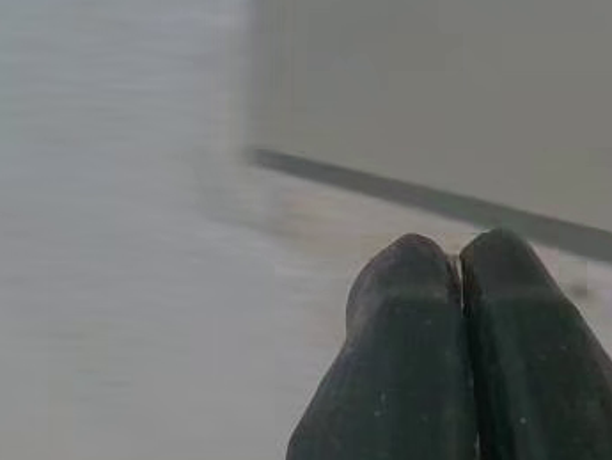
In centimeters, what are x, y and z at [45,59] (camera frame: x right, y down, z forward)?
(-7.5, -5.0, 22.1)

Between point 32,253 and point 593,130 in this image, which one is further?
point 32,253

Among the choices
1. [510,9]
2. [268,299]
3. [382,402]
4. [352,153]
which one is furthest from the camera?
[268,299]

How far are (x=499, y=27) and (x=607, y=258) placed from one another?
60mm

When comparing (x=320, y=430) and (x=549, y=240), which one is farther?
(x=549, y=240)

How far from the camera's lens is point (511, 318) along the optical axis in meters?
0.071

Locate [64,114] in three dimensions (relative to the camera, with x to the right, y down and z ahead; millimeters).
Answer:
(-72, -35, 227)

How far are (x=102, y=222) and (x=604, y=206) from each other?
0.155 m

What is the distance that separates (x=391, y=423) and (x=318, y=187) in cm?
13.7

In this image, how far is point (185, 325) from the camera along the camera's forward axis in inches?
9.50

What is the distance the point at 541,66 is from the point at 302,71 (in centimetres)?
6.0

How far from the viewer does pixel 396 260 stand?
87 millimetres

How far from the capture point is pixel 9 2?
0.218 metres

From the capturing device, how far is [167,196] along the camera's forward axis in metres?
0.222

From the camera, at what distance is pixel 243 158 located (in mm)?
203

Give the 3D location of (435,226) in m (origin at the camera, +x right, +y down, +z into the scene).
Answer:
(0.033, -0.001, 0.184)

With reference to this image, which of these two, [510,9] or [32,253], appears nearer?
[510,9]

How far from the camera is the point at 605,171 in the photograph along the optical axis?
156 millimetres

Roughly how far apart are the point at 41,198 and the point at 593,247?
0.571 ft

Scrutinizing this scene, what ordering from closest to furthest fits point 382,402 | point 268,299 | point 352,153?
1. point 382,402
2. point 352,153
3. point 268,299

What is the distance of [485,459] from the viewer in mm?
64

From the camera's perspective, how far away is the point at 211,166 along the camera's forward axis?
20.9 cm
